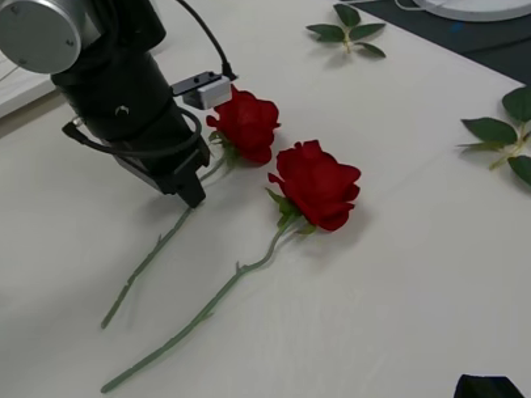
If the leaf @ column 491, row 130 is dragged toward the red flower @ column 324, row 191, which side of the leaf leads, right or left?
Left.
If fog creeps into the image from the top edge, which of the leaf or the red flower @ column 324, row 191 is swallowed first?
The leaf.
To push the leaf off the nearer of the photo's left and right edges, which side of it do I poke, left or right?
Left.
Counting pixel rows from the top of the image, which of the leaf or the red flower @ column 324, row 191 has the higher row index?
The red flower.
